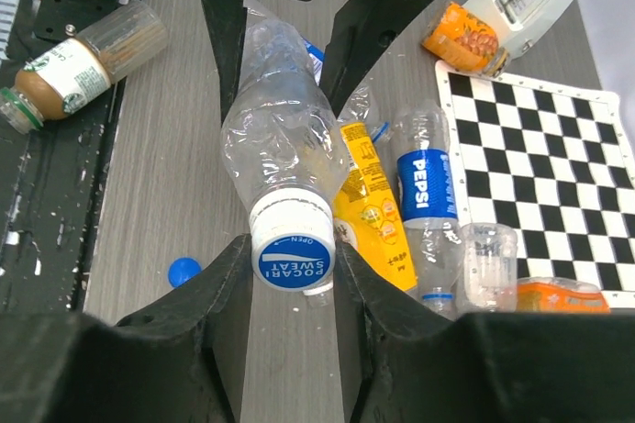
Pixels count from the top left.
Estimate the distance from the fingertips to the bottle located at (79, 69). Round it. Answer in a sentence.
Distance from the claw tips to the bottle located at (79, 69) is estimated at 32 cm.
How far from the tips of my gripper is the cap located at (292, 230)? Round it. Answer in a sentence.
Distance from the claw tips to the cap located at (292, 230) is estimated at 2 cm.
